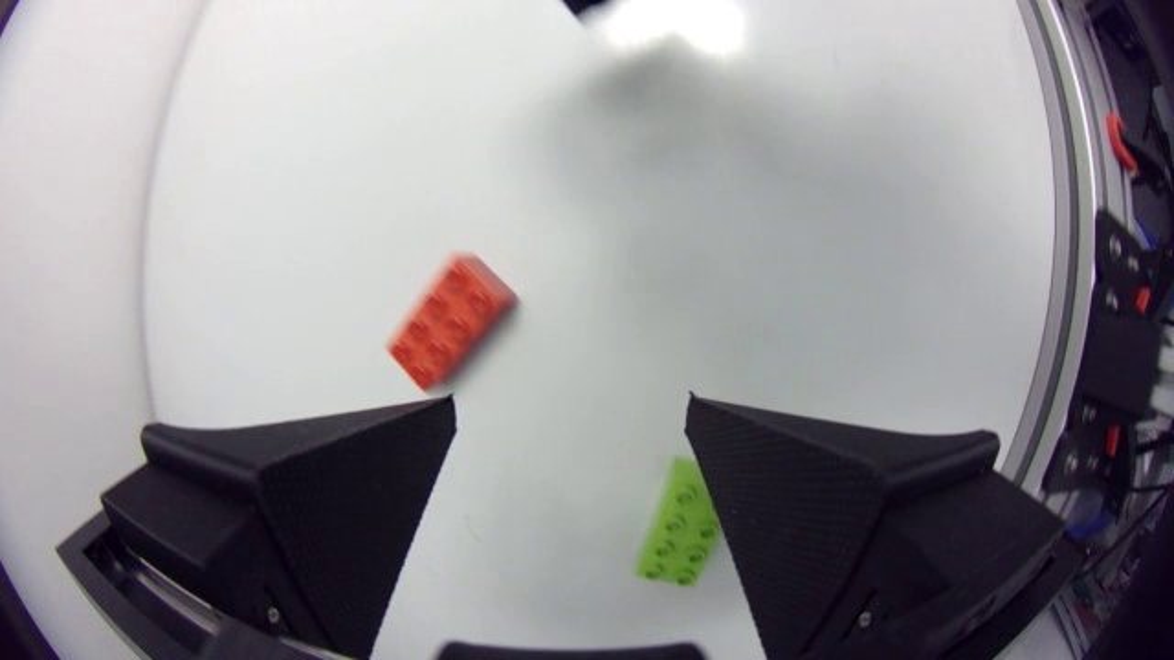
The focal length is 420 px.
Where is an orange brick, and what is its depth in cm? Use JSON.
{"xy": [466, 301], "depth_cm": 17.7}
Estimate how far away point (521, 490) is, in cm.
20.1
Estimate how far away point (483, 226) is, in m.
0.196
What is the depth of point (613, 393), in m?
0.184
